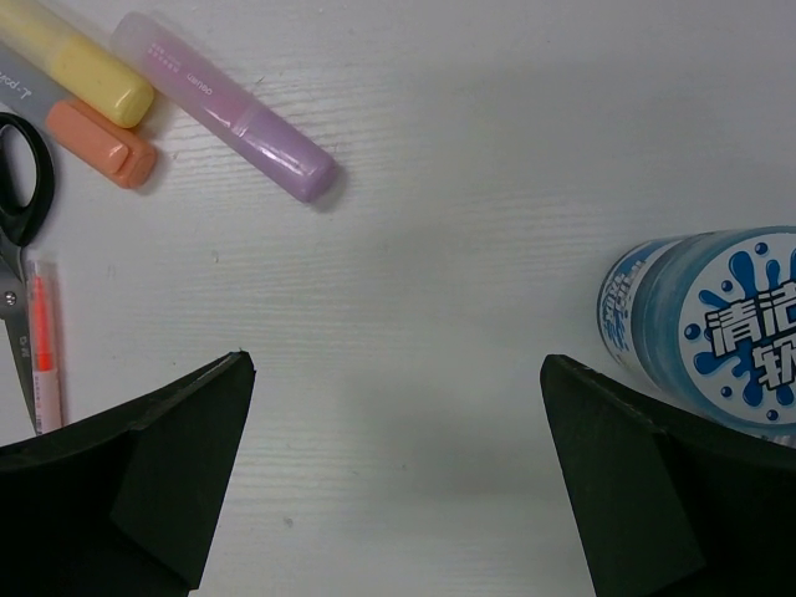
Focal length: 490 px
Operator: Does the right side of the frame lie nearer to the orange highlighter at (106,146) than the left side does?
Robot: no
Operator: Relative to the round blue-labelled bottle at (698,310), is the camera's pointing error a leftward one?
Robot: yes
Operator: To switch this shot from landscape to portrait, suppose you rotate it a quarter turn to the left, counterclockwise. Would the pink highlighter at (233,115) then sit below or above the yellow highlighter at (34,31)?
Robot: above
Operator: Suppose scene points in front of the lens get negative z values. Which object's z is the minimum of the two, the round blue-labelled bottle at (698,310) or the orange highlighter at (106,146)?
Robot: the orange highlighter
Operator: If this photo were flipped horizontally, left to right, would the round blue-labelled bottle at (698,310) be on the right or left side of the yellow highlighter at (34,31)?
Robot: left
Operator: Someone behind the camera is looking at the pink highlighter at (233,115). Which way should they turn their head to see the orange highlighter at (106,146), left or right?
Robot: left
